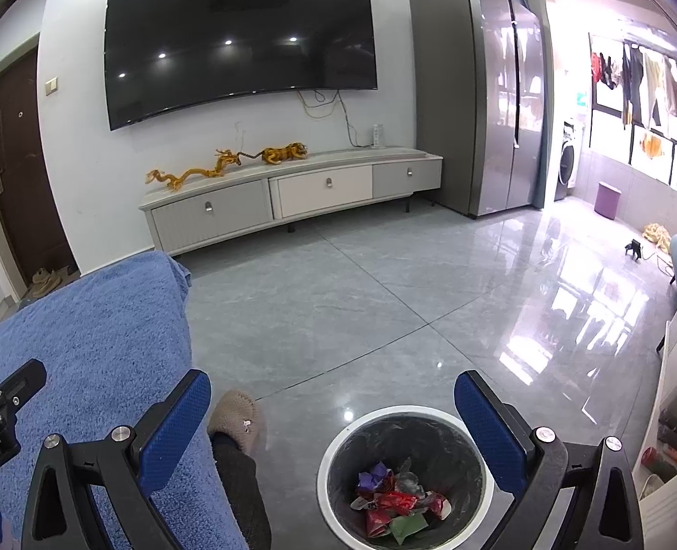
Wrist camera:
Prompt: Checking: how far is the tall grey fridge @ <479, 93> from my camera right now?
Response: 1.307 metres

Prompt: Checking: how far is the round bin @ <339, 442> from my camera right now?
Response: 0.356 metres

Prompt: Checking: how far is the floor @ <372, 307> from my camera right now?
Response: 1.026 metres

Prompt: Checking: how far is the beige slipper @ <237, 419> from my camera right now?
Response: 0.575 metres

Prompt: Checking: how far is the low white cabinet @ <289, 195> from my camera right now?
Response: 1.404 metres

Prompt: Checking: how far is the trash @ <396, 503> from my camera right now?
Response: 0.357 metres

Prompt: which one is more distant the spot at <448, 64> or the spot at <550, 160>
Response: the spot at <550, 160>

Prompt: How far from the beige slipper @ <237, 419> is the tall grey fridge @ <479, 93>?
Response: 1.922 metres

